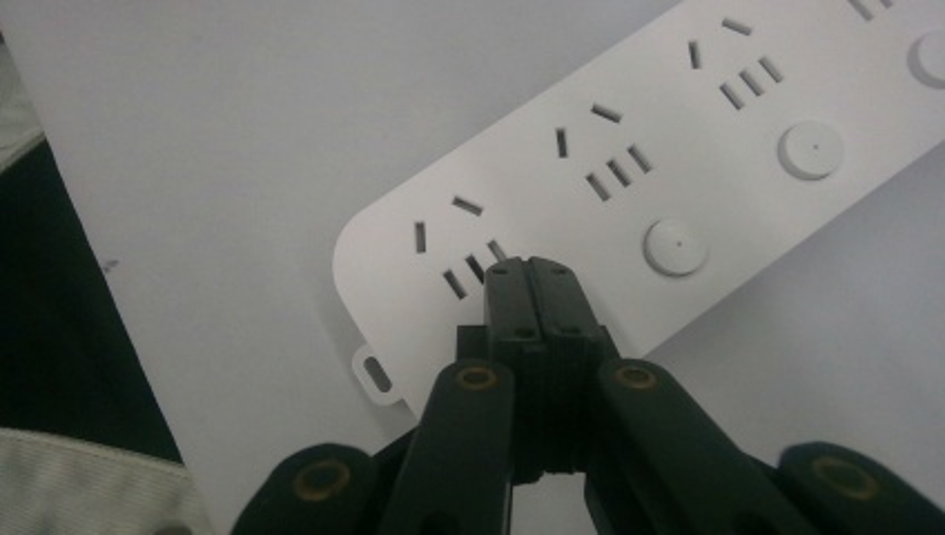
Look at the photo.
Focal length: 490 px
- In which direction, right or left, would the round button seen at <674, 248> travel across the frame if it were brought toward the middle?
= left
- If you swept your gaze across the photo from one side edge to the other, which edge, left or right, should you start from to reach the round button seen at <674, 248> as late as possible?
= left
